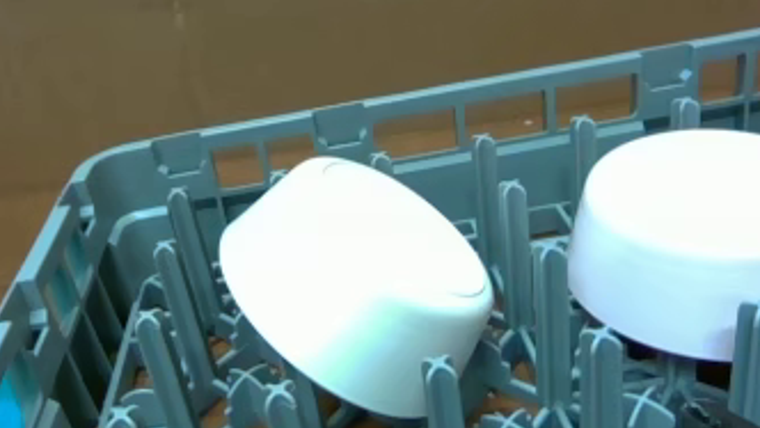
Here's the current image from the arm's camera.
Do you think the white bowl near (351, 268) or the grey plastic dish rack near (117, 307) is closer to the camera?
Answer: the white bowl
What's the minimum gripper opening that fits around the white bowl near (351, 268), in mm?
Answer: 105 mm
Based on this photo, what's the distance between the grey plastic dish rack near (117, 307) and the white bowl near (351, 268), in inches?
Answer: 7.9 in
